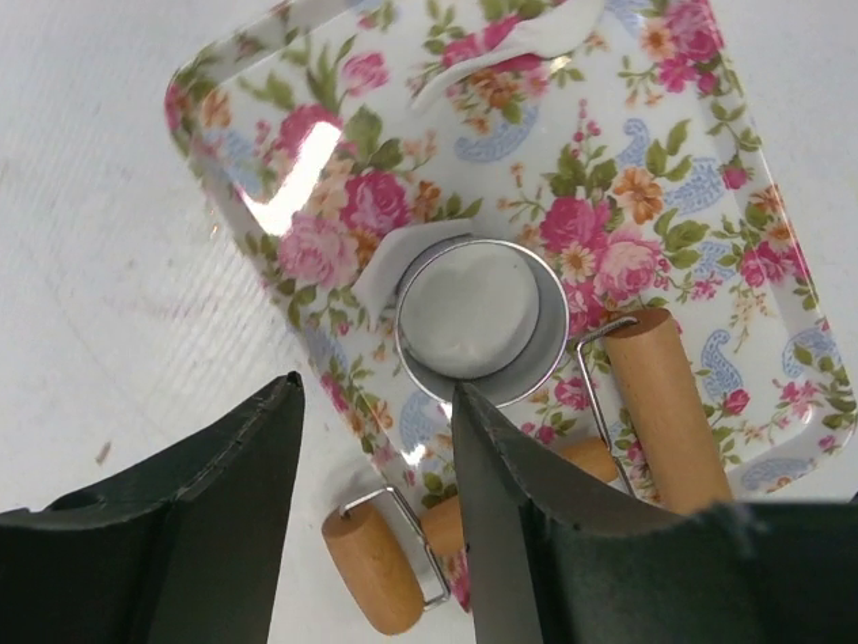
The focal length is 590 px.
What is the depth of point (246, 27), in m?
0.23
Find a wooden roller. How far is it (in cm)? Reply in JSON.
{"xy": [644, 345], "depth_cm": 24.6}
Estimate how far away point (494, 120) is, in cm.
25.0
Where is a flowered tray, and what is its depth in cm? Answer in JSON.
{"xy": [587, 148], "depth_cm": 25.6}
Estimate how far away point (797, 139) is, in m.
0.26
